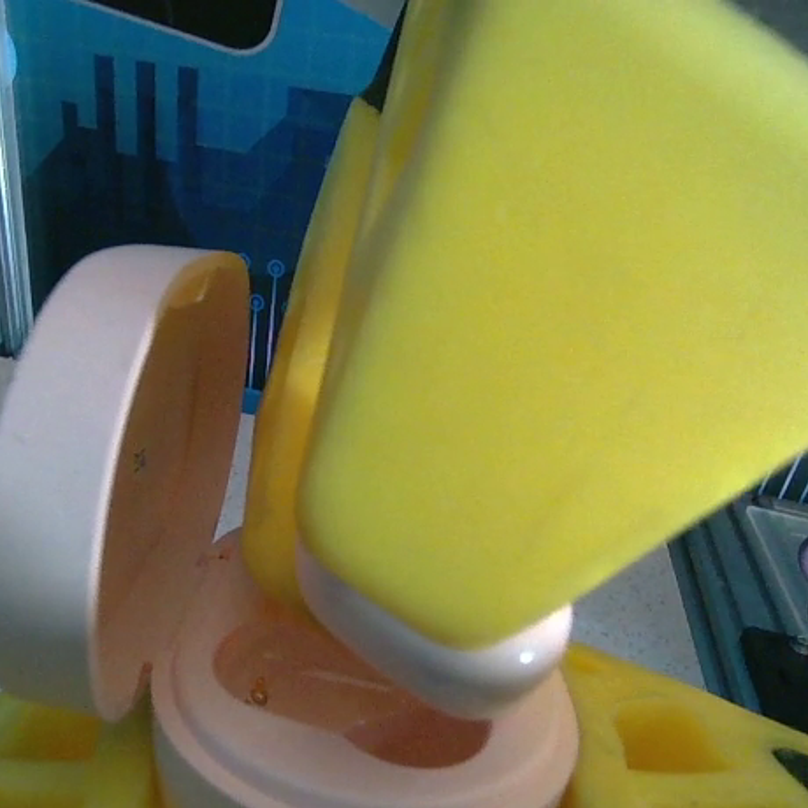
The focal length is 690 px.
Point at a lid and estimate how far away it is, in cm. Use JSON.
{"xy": [123, 404], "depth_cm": 4.2}
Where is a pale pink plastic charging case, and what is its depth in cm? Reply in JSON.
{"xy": [236, 756], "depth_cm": 4.9}
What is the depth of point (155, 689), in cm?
5.7
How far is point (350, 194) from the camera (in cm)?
7.6
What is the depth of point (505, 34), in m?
0.032
